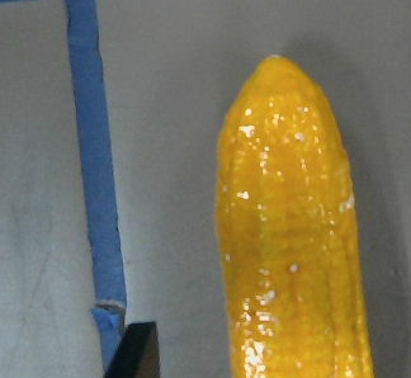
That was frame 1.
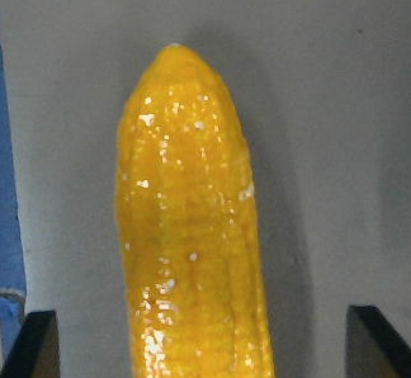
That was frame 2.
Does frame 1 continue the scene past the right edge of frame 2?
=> No.
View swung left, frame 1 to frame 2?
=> No.
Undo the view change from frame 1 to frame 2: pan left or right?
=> Left.
